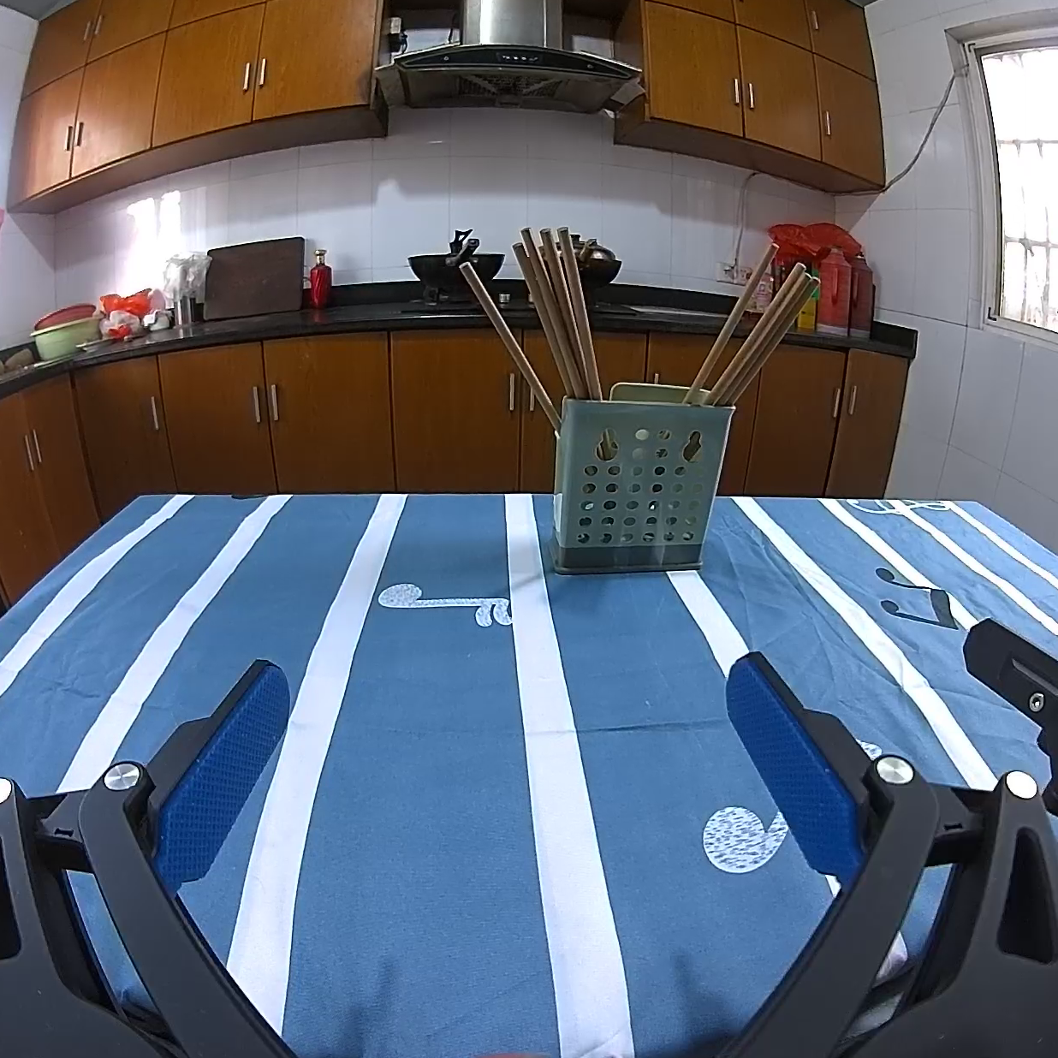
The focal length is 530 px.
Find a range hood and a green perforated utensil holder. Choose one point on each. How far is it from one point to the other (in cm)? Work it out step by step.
Range hood: at (512, 60), depth ≈ 119.0 cm
Green perforated utensil holder: at (640, 458), depth ≈ 38.3 cm
Difference across the image ≈ 134.6 cm
Depth difference = 119.0 - 38.3 = 80.7 cm
Straight-line distance = √(difference across the image² + depth difference²) = √(134.6² + 80.7²) = 156.9 cm
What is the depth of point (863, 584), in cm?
40.3
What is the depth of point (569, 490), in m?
0.394
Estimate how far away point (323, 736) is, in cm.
25.3
